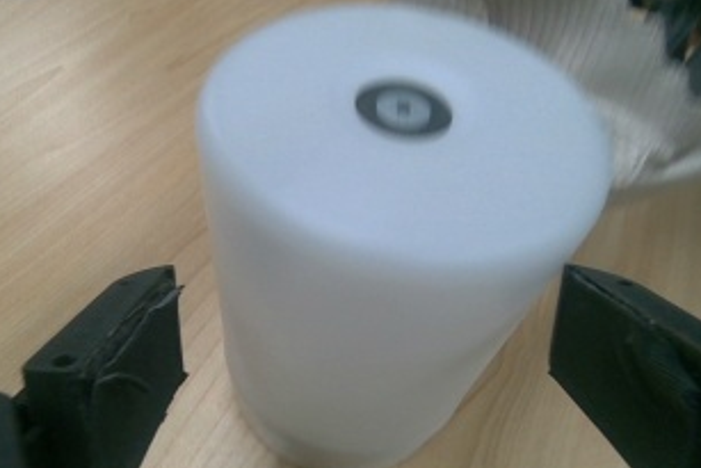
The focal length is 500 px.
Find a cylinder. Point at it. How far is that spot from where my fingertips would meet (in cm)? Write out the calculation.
Where the fingertips would meet: pixel (358, 293), depth ≈ 11.2 cm
Cylinder: pixel (400, 231), depth ≈ 8.3 cm
Ahead = object depth - fingertip depth = 8.3 - 11.2 = -2.9 cm
Right of the fingertips ≈ 0.4 cm
Down from the fingertips ≈ -1.2 cm
Distance = √(ahead² + right² + down²) = √((-2.9)² + 0.4² + (-1.2)²) = 3.2 cm
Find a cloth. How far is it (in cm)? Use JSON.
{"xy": [654, 94], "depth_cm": 12.6}
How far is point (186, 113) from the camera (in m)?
0.276
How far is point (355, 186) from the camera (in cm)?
8.7
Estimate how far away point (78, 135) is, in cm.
25.9
